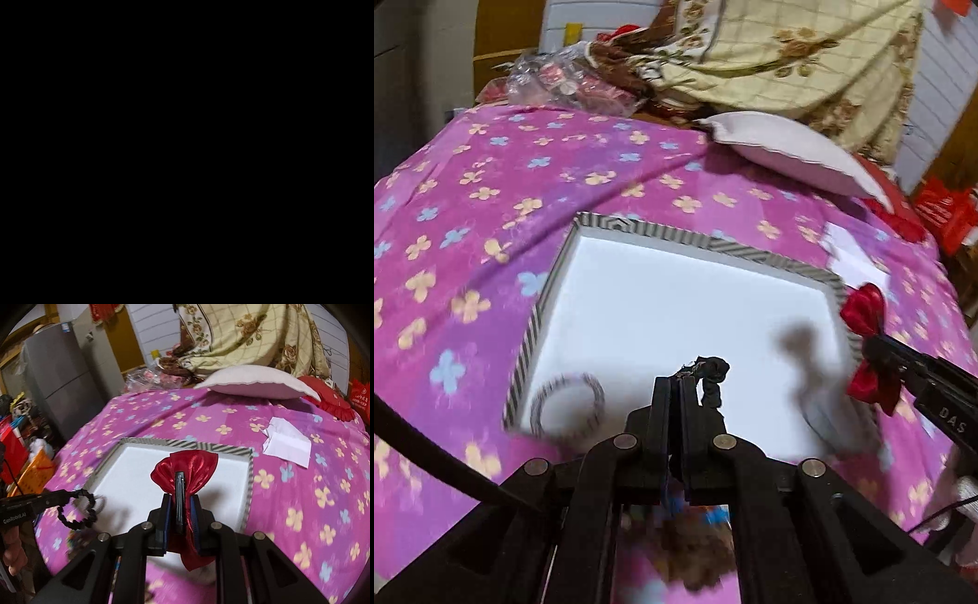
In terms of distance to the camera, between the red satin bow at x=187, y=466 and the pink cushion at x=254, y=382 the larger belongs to the pink cushion.
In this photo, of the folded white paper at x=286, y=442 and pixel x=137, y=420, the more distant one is pixel x=137, y=420.
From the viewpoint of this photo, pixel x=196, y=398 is 49.7cm away.
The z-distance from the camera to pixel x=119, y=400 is 72.4cm.
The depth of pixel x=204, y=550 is 6.4cm.
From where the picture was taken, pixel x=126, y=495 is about 27.4cm away.
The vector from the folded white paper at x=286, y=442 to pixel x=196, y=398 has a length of 36.3cm.
